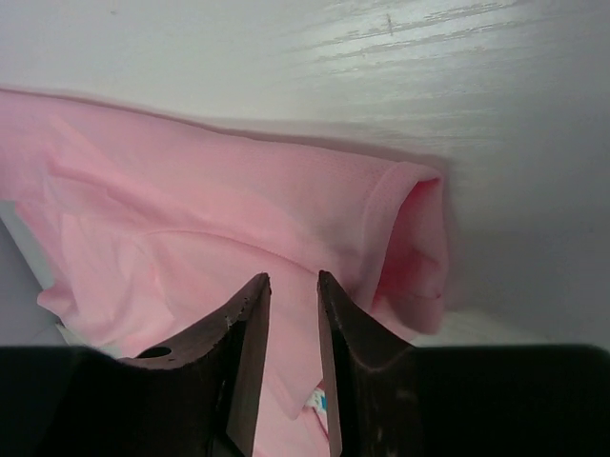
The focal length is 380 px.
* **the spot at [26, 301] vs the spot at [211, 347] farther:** The spot at [26, 301]
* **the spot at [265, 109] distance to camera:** 0.15 metres
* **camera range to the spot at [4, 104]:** 0.34 metres
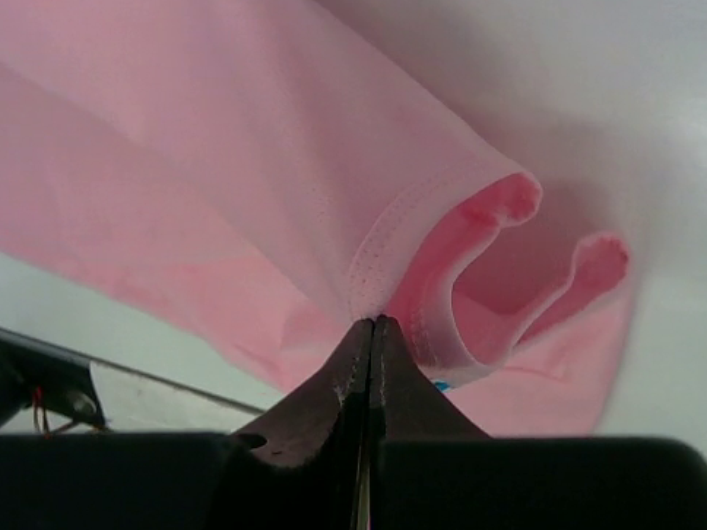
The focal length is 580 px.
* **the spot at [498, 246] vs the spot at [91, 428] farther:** The spot at [91, 428]
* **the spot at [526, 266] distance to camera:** 0.28 metres
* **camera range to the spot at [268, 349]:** 0.38 metres
